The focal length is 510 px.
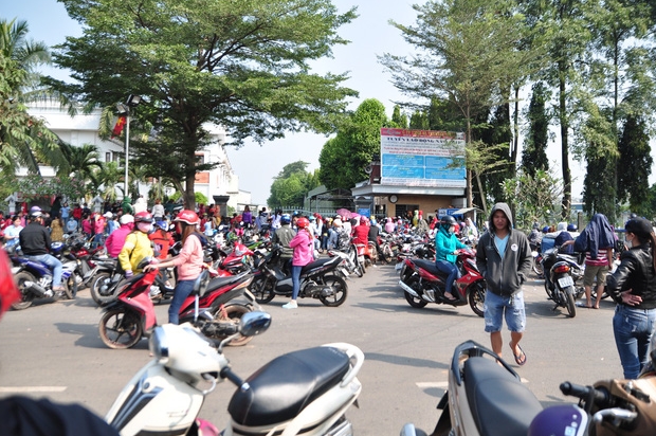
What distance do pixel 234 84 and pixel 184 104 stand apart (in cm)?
359

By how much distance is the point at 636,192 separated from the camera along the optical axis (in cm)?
2787

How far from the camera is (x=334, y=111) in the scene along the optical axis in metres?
20.8

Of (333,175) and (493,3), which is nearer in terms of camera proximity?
(493,3)

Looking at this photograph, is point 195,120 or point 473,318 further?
point 195,120

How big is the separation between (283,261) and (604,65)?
23896 mm

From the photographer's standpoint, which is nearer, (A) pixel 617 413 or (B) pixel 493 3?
(A) pixel 617 413

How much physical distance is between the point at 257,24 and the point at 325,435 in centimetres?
1771

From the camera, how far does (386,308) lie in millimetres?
9155

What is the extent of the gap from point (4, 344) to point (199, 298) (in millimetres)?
2424

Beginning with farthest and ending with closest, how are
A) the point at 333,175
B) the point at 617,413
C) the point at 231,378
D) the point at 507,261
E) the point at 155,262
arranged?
the point at 333,175, the point at 155,262, the point at 507,261, the point at 231,378, the point at 617,413

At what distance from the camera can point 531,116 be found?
92.9ft

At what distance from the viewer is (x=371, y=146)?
142 feet

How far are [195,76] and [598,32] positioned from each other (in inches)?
822

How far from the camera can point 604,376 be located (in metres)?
5.15

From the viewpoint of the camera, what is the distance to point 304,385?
8.34 feet

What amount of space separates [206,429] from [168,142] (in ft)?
63.3

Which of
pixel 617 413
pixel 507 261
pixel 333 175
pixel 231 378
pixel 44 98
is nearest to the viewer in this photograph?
pixel 617 413

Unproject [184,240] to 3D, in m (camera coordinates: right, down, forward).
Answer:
(-1.66, 0.26, 5.96)

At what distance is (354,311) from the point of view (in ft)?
28.8

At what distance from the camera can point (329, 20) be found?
20055 mm

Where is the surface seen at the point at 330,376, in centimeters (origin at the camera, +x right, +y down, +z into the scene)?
(1, 83, 271)

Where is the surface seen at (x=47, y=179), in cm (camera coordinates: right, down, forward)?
(-1500, -206, 2754)
